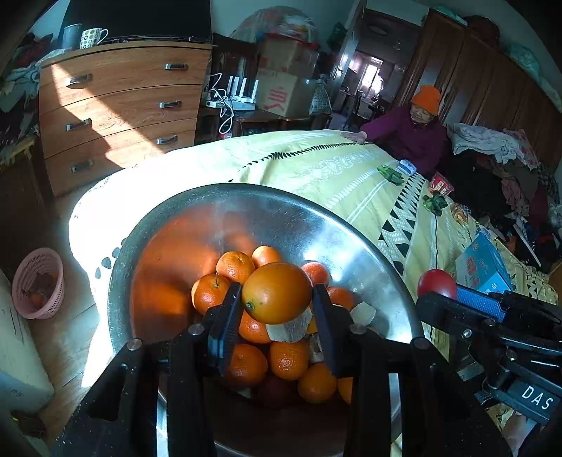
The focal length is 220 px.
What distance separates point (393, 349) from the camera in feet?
0.211

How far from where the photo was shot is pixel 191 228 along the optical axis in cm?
19.0

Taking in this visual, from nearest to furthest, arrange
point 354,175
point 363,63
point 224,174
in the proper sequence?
1. point 224,174
2. point 354,175
3. point 363,63

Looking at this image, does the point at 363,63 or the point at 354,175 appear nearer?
the point at 354,175

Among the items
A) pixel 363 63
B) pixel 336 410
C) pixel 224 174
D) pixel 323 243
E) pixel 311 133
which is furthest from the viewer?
pixel 363 63

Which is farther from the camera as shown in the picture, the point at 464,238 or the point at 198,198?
the point at 464,238

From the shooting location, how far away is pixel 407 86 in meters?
1.374

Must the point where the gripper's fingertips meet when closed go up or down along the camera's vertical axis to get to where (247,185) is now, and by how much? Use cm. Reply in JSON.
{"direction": "up", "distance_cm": 9.2}

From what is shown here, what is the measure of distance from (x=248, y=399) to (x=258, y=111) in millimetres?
1541

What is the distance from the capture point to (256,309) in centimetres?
9.8

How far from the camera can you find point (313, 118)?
1.798m

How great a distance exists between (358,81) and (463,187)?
3.973 m

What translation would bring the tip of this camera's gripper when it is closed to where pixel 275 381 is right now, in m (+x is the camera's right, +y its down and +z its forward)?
(-0.004, 0.086, 0.018)

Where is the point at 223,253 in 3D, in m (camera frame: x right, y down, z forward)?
(-0.064, 0.020, 0.236)

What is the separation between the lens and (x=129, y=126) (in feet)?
2.136

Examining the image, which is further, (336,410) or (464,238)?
(464,238)

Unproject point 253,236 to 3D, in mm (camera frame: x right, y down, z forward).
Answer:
(-32, 2, 257)

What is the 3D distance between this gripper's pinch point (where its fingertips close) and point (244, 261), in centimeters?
9.6

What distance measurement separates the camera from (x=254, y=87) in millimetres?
1155

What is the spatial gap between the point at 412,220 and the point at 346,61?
2330 mm

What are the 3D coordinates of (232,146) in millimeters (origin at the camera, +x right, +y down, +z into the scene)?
(-114, -212, 478)

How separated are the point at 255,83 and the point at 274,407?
1.503m

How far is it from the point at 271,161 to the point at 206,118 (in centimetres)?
86.6

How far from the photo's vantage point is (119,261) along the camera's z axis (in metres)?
0.110

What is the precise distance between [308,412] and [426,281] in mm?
142

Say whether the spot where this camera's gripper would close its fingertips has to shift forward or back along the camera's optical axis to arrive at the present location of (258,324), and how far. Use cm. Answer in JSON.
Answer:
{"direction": "forward", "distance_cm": 3.5}

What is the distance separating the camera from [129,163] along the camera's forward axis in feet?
2.477
